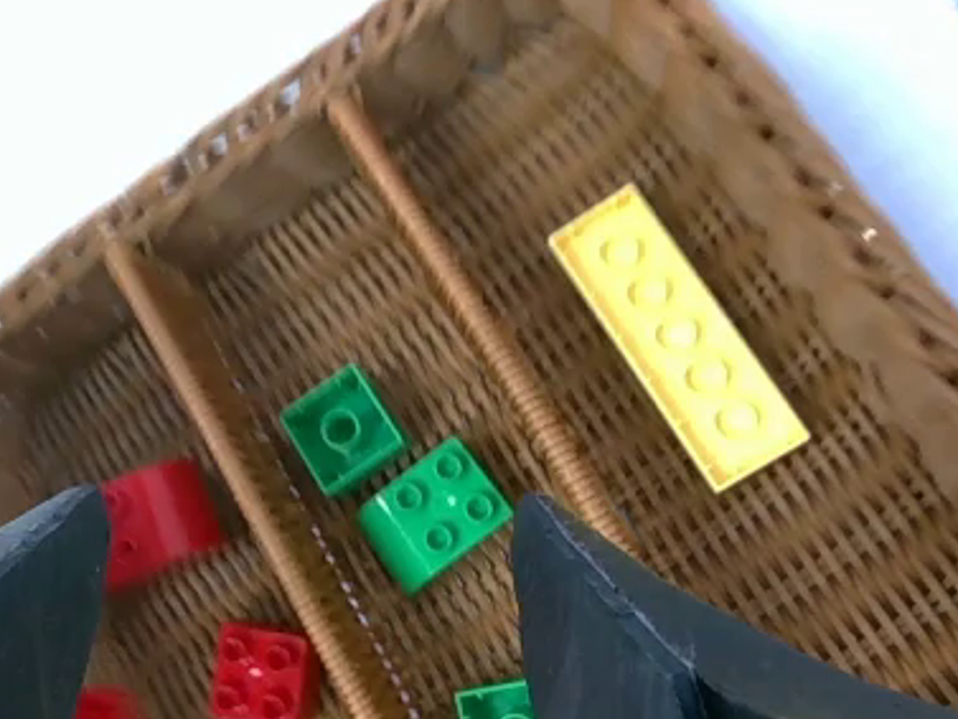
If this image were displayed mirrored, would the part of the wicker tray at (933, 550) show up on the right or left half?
left
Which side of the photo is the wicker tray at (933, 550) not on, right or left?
left
